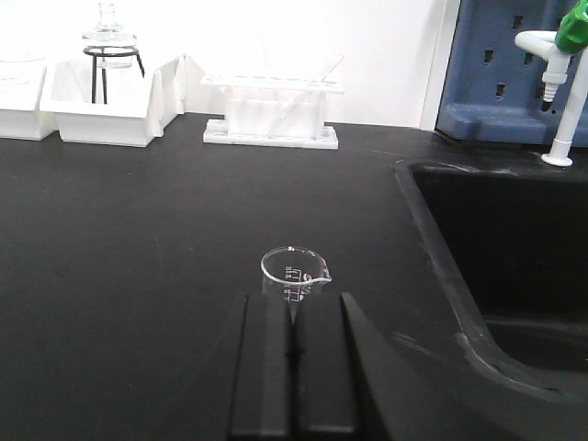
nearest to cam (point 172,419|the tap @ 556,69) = point 172,419
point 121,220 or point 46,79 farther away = point 46,79
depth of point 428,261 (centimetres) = 44
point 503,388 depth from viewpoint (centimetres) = 31
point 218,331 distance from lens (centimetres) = 34
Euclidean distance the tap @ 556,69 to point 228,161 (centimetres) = 43
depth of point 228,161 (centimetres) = 66
